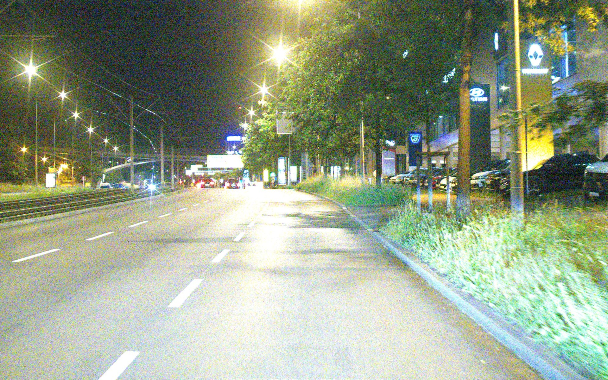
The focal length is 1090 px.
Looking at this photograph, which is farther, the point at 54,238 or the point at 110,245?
the point at 54,238

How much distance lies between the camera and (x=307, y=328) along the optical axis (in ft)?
34.0

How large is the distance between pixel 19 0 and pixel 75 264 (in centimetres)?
2072

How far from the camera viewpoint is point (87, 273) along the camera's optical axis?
15402mm

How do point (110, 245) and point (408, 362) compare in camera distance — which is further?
point (110, 245)

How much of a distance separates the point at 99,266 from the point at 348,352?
8648mm

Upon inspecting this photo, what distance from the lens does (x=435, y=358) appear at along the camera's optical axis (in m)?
8.83

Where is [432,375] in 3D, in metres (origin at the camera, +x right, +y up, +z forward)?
(0.98, -1.41, 8.15)

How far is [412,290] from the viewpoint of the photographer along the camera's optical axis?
45.2ft

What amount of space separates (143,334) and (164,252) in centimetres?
963

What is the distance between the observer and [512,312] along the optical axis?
10.7 metres

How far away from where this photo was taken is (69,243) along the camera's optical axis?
861 inches

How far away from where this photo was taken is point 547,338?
8.83 m

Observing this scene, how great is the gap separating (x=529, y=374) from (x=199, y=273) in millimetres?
8083

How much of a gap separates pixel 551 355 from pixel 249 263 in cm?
963

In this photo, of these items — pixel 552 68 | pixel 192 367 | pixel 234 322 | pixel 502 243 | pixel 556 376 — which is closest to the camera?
pixel 556 376

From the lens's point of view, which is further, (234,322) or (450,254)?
(450,254)

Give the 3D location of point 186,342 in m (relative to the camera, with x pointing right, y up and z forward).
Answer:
(-1.02, -1.37, 9.62)

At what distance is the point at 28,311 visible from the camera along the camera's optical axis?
453 inches

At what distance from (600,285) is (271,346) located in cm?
291

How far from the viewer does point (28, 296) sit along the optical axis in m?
12.7

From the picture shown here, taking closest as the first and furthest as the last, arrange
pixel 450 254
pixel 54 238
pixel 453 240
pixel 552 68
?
pixel 450 254, pixel 453 240, pixel 54 238, pixel 552 68

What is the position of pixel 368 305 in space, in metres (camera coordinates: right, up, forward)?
(0.75, -1.33, 12.22)
